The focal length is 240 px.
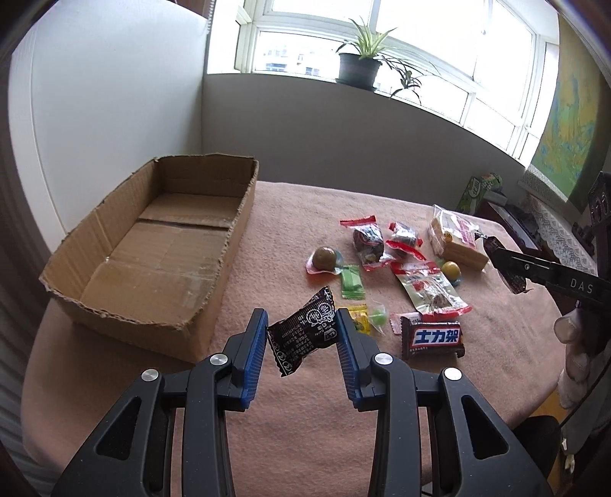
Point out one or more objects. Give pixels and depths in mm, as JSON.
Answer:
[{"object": "black snack packet", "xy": [303, 336], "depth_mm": 109}, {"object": "table", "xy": [305, 439], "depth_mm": 121}]

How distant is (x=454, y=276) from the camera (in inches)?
10.19

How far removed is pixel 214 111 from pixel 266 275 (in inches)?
25.75

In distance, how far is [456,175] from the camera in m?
0.790

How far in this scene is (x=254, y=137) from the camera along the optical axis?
686 millimetres

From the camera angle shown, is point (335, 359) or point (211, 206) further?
point (211, 206)

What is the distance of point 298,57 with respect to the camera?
103.8 cm

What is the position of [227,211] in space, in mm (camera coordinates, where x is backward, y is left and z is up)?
(-292, 96, 55)

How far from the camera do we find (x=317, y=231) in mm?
294

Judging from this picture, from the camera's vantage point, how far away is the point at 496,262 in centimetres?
14.5

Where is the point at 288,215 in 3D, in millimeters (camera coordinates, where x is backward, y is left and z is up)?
(-307, 17, 51)

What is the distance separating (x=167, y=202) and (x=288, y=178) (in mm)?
558

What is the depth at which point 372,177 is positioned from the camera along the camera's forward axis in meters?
0.804

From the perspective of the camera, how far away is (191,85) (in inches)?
18.76

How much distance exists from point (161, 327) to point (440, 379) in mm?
132

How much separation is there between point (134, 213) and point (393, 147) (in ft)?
2.589

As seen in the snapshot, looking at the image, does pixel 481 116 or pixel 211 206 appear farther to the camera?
pixel 481 116

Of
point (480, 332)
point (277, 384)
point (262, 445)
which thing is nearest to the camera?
point (262, 445)
